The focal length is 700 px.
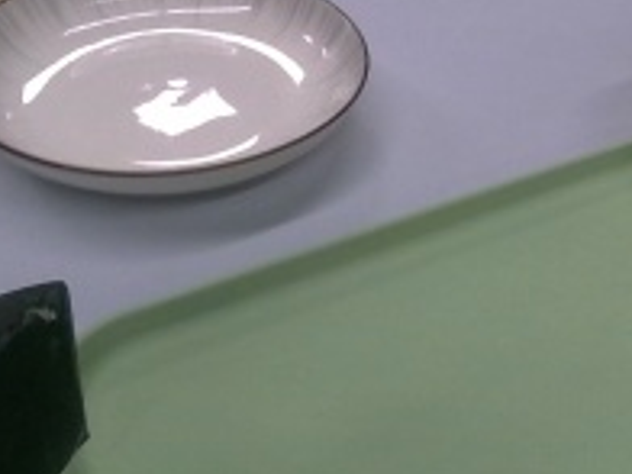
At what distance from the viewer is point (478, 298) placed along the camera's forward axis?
0.253m

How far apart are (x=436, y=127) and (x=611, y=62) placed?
0.417 ft

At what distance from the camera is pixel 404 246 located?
26.8 centimetres

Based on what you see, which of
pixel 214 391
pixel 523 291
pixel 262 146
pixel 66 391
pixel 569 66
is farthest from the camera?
pixel 569 66

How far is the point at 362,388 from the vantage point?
22.3 centimetres

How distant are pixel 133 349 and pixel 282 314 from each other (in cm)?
5.0

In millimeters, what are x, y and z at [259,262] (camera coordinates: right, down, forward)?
(-21, 10, 265)

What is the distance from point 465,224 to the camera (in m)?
0.278

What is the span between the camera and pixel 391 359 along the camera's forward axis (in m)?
0.232

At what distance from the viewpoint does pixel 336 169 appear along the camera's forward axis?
12.07 inches

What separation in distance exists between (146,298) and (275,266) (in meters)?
0.048

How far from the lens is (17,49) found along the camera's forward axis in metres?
0.334

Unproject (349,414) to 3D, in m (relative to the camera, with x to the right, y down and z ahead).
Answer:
(0.011, 0.055, 0.216)

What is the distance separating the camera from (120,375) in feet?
0.724

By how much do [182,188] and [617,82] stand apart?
0.805ft

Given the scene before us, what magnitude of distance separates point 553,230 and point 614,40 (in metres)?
0.184

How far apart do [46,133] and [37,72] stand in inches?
1.85

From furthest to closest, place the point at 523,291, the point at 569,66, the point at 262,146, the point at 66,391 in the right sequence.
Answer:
the point at 569,66 → the point at 262,146 → the point at 523,291 → the point at 66,391

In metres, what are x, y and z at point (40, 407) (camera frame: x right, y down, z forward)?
(-0.032, 0.020, 0.080)

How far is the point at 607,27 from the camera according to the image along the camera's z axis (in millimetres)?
414

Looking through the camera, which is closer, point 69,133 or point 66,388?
point 66,388

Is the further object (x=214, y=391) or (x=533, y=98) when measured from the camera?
(x=533, y=98)

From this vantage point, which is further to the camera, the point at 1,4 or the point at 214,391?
the point at 1,4
